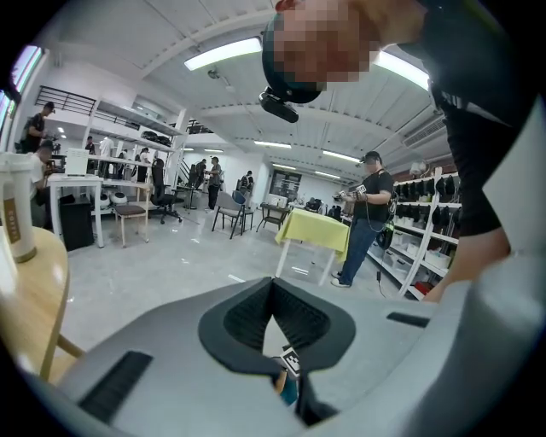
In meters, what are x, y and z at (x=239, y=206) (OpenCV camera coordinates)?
(-0.566, -0.176, 2.141)

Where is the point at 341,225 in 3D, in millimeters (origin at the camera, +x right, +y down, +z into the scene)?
(683, 92, 1182)

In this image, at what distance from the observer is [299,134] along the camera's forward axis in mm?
3558

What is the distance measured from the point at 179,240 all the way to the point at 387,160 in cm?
559.7

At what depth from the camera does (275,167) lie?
4.826 metres

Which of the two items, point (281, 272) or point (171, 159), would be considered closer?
point (281, 272)

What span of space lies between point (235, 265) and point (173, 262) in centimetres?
71.2

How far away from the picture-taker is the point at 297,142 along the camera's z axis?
422.7 cm

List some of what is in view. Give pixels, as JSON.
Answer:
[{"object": "white cup", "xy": [17, 213]}]

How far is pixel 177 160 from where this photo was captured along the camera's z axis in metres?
2.724

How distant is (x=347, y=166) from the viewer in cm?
414.7

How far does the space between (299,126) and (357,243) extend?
3.333 m

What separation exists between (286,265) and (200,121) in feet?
14.686

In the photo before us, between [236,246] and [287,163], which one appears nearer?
[236,246]

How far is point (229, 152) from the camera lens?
4.743 m

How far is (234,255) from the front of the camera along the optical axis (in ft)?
5.526

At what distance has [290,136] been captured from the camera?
3.857m

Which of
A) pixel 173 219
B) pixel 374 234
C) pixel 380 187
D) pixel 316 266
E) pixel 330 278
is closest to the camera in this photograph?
pixel 380 187
